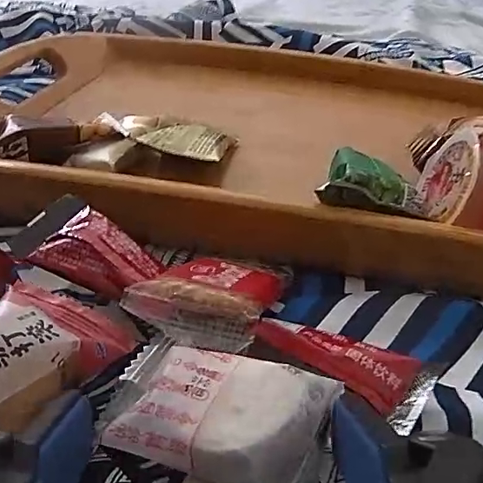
**Is the white pastry packet thinner than 6 cm in width? True or false?**
true

**i need to know: does the wooden tray at (289,108) go farther from the camera or closer to the camera when it's moved to the white pastry packet?**
closer

**In this photo, which way must the wooden tray at (289,108) travel vertically to reach the white pastry packet: up or down?**
down

